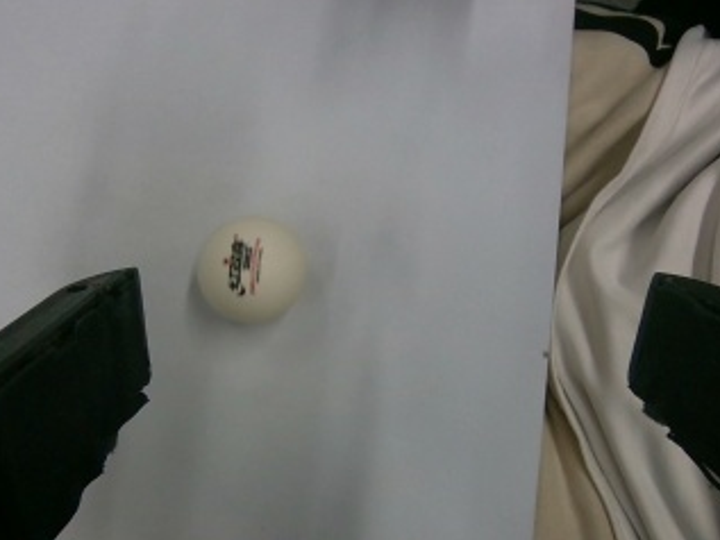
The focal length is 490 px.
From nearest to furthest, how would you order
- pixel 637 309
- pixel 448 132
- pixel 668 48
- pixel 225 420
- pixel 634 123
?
pixel 225 420 → pixel 448 132 → pixel 637 309 → pixel 634 123 → pixel 668 48

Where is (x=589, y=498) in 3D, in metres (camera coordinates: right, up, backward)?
(0.119, -0.119, -0.259)

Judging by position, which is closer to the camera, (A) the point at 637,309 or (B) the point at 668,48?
(A) the point at 637,309

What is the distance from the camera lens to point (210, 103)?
21.4 cm

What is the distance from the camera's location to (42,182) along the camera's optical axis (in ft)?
0.666

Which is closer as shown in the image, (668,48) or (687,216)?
(687,216)

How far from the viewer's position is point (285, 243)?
17.7cm

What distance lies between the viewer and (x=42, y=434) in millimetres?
63

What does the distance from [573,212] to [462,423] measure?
0.144 meters

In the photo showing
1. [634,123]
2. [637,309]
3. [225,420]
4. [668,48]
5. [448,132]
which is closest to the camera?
[225,420]

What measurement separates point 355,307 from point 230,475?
0.084 metres

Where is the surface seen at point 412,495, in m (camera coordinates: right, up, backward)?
(0.021, -0.092, -0.200)

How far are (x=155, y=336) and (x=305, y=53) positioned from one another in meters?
0.140

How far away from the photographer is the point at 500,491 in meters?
0.204

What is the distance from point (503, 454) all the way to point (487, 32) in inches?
7.42

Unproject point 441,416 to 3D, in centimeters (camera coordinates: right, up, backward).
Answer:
(3.4, -6.1, -20.6)

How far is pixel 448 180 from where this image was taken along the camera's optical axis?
0.219m

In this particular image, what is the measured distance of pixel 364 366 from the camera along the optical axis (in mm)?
205

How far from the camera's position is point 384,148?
0.716 ft

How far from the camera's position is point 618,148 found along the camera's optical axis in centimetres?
27.5

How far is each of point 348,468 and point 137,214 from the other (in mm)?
137

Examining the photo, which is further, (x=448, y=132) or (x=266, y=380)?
(x=448, y=132)

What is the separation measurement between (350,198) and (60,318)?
6.07 inches
